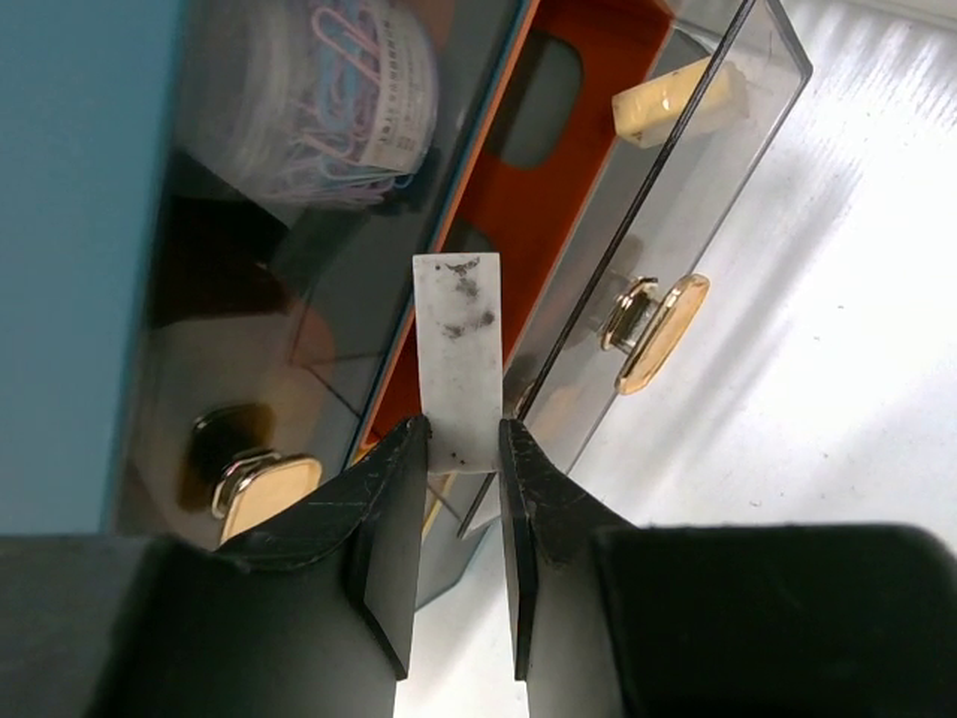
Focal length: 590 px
**Tell me the width of the small white block near [456, 284] in the real world. [centimetres]**
1.9 centimetres

**Tell me the actual length of the small white block near [456, 284].
A) 0.5 centimetres B) 5.2 centimetres C) 1.2 centimetres D) 2.5 centimetres**
B) 5.2 centimetres

